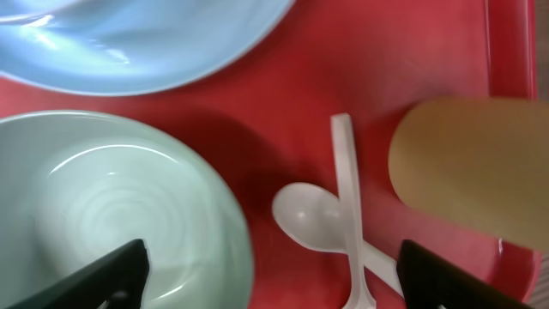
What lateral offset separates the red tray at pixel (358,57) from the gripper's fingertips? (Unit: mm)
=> right: 46
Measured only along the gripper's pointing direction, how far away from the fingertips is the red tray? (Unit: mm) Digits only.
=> 88
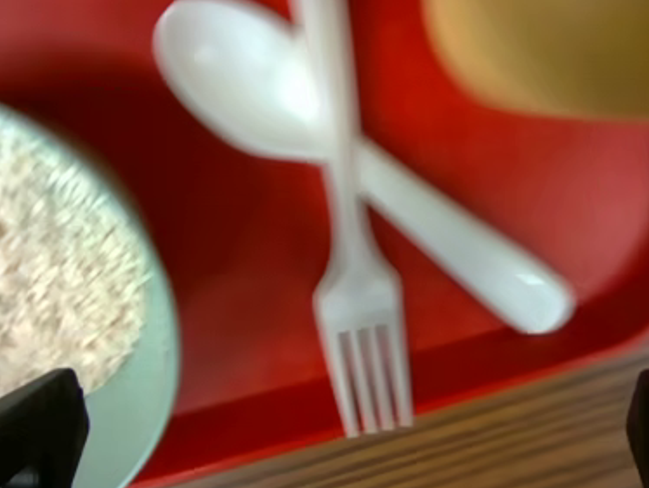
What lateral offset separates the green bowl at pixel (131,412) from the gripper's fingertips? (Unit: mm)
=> left: 58
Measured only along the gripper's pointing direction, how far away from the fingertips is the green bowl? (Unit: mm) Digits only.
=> 34
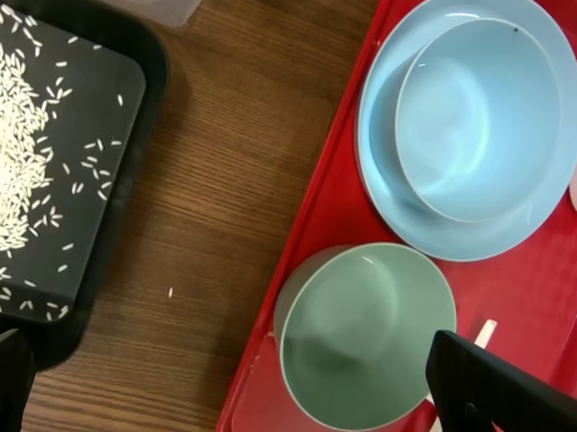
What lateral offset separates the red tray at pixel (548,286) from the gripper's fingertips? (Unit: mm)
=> right: 262
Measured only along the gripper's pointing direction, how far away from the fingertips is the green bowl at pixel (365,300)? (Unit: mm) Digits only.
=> 162
